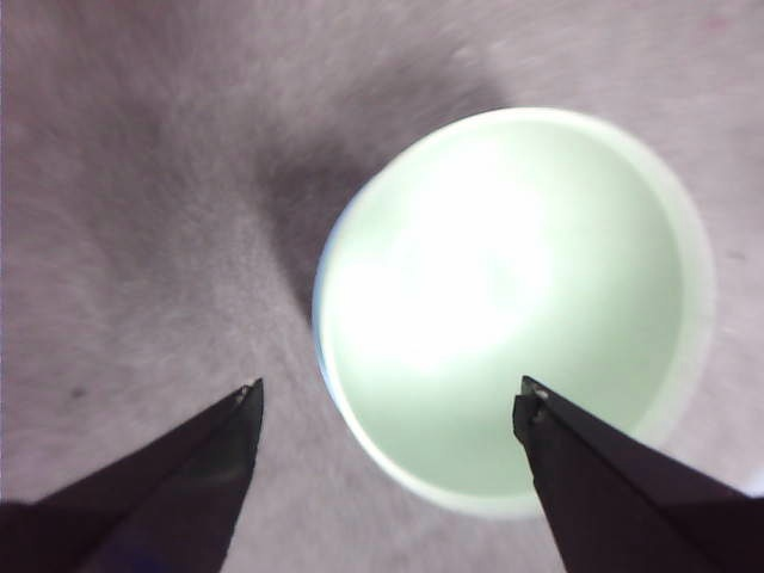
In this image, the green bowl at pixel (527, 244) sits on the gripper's right.
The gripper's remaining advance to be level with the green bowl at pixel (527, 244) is 14 cm.
